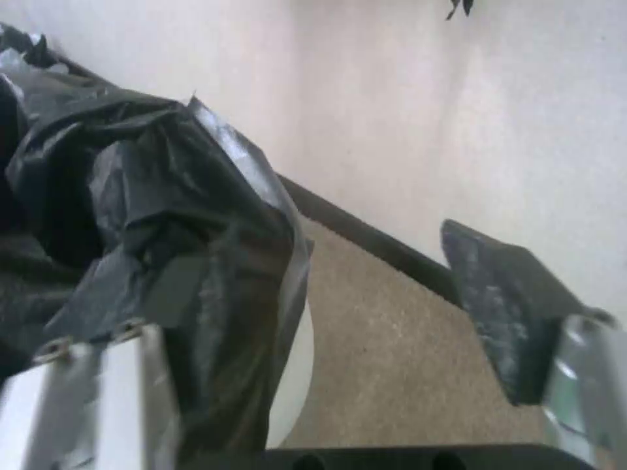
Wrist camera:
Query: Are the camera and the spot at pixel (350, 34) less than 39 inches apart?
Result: yes
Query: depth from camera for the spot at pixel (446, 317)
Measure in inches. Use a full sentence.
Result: The range from the camera to the spot at pixel (446, 317) is 22.8 inches.
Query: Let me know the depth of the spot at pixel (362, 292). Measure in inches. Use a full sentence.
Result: Seen from the camera, the spot at pixel (362, 292) lies at a depth of 24.1 inches.
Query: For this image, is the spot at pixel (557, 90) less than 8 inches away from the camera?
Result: no
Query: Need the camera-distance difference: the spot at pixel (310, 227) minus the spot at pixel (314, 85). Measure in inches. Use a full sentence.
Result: The depth gap between the spot at pixel (314, 85) and the farther spot at pixel (310, 227) is 7.2 inches.
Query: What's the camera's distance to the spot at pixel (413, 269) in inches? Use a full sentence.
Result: The spot at pixel (413, 269) lies at roughly 23.6 inches from the camera.
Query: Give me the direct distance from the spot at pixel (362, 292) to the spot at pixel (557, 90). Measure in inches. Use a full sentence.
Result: Taking depth into account, the spot at pixel (362, 292) and the spot at pixel (557, 90) are 15.2 inches apart.
